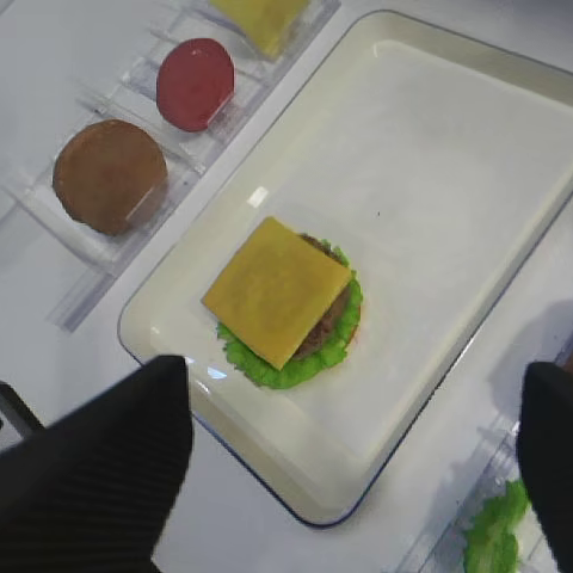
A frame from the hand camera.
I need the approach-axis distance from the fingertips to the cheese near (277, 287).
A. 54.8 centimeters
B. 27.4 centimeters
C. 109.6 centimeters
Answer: B.
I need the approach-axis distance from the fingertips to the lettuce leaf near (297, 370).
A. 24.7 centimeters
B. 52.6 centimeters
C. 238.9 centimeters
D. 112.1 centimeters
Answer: A.
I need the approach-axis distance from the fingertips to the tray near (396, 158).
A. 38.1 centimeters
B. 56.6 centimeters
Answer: A.
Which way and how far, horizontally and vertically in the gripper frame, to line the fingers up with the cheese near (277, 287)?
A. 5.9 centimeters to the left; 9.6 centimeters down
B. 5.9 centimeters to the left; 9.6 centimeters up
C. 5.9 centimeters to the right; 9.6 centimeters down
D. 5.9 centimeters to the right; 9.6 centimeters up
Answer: A.
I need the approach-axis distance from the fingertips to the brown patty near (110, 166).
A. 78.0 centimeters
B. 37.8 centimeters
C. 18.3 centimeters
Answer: B.
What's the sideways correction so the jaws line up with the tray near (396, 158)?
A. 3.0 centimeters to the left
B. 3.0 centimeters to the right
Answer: B.
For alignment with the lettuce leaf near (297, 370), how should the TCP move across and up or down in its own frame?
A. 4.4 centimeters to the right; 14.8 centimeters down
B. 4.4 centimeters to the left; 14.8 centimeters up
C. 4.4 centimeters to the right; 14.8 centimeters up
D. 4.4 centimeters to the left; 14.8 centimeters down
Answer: D.
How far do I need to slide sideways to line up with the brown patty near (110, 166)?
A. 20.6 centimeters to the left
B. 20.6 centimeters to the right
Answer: A.
